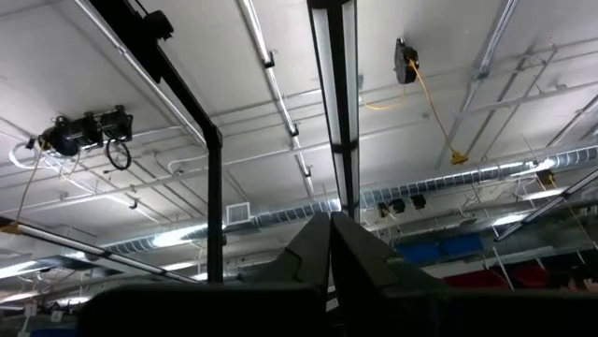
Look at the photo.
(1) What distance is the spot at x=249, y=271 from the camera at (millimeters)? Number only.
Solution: 5569
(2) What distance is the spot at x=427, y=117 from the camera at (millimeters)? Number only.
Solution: 3157
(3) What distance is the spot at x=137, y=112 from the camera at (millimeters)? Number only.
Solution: 2650
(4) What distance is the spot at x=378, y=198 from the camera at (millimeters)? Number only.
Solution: 4321
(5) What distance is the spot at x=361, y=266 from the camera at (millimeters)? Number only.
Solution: 67
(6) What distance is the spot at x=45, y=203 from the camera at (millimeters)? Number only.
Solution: 3473
